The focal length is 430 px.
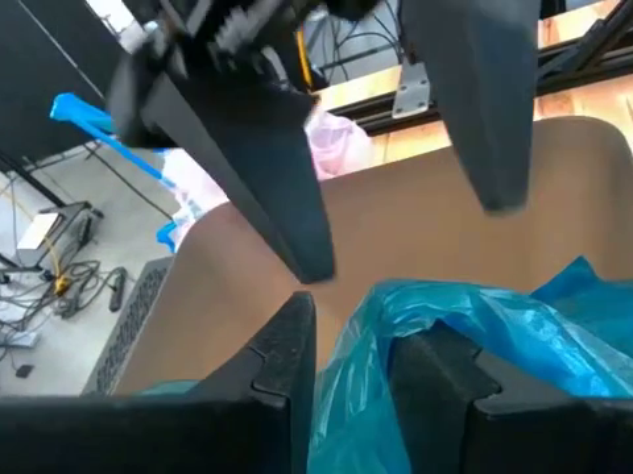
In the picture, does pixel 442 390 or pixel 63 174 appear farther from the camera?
pixel 63 174

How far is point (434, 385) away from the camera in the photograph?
0.228ft

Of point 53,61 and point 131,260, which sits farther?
point 53,61

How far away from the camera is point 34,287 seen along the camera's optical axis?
258.4cm

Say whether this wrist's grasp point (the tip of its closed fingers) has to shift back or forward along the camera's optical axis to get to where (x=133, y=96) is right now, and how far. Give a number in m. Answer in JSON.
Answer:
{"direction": "forward", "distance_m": 0.035}

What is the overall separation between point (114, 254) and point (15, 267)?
0.683 m

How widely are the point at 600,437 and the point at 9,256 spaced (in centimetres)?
337.5

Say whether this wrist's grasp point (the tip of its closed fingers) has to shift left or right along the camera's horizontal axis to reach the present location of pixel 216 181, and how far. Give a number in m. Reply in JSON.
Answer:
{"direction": "left", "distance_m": 0.041}

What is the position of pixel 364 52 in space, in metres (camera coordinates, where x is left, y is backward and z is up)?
(-0.284, -2.537, 1.099)

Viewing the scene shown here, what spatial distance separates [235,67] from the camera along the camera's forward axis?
14.0 centimetres

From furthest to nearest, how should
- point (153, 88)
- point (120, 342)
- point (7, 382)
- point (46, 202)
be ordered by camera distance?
point (46, 202), point (7, 382), point (120, 342), point (153, 88)

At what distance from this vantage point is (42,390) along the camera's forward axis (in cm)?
195.2

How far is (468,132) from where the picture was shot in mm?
79

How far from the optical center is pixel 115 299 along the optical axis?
2134mm

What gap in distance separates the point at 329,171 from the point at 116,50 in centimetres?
312.9

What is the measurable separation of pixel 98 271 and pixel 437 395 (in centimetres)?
268.5

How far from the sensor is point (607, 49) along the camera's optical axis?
18.53 inches

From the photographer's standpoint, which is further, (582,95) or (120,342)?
(120,342)

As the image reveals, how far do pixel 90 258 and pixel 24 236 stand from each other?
661mm

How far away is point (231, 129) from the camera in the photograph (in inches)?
5.09

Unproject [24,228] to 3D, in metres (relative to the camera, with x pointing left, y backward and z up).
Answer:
(2.032, -2.932, 0.059)

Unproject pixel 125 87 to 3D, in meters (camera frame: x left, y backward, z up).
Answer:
(0.066, -0.148, 0.052)

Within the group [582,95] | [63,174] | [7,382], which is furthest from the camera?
[63,174]

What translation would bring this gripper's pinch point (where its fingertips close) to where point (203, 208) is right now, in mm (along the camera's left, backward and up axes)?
(137, -371, 52)

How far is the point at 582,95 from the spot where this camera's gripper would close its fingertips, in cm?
51.3

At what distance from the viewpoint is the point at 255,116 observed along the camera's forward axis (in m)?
0.136

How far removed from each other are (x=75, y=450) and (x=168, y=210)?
2.647m
